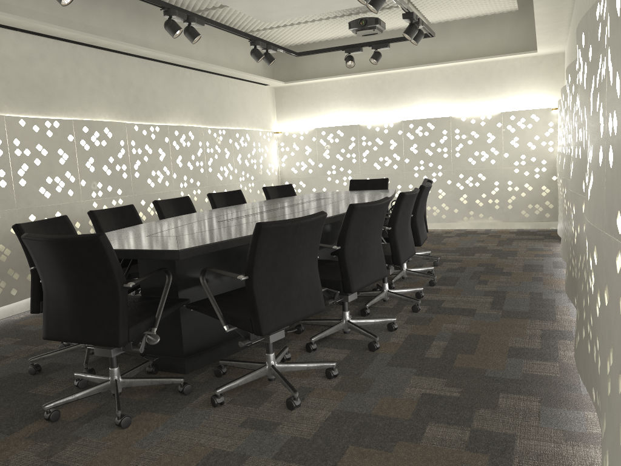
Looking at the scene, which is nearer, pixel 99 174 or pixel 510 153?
pixel 99 174

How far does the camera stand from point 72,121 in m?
4.27

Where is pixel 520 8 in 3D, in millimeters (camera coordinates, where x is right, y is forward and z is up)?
(2427, 6212, 2595)

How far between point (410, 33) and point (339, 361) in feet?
9.24

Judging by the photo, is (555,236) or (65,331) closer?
(65,331)

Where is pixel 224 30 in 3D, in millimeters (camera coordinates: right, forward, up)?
(-704, 4384, 1654)

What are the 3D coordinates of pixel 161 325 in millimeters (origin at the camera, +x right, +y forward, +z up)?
(-714, 2579, -444)

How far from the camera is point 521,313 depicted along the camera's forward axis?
320 centimetres

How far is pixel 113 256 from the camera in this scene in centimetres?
201

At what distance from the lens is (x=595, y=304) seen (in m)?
1.49

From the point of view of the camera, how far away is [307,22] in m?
5.98

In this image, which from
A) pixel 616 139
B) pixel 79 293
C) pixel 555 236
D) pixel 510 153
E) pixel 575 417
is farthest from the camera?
pixel 510 153

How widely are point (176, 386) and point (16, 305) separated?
2.12m

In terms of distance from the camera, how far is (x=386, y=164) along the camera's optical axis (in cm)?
711

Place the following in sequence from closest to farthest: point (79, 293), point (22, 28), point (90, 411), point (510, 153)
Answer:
point (79, 293)
point (90, 411)
point (22, 28)
point (510, 153)

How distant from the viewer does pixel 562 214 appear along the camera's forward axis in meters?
4.58

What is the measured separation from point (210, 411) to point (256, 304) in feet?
1.61

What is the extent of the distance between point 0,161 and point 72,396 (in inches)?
88.2

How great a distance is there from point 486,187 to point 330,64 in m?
2.62

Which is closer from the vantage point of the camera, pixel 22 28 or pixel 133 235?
pixel 133 235

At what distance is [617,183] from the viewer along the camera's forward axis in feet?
3.77

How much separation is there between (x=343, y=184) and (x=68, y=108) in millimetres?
3910

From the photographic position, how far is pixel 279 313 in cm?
215
